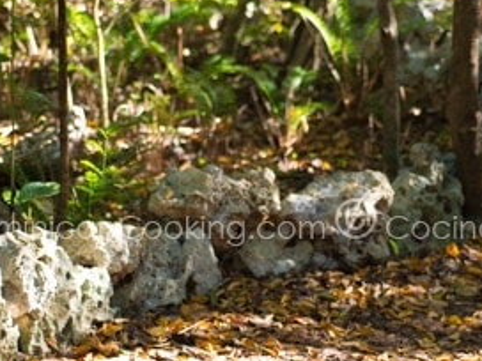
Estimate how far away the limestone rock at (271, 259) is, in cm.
559.0
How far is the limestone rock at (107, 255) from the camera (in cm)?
517.6
